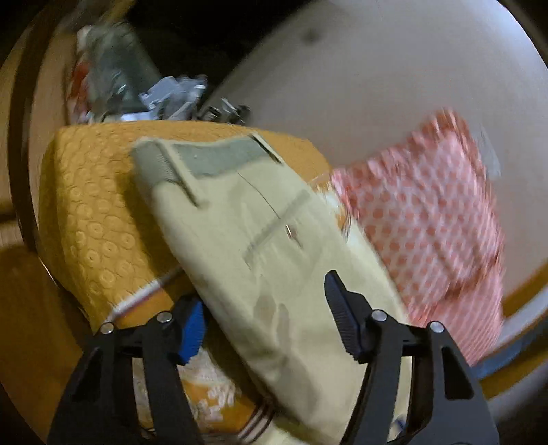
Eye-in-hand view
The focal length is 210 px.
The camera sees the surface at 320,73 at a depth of 52.6 cm.
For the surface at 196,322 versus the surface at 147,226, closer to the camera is the surface at 196,322.
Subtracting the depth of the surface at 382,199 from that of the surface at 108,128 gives -33.9 cm.
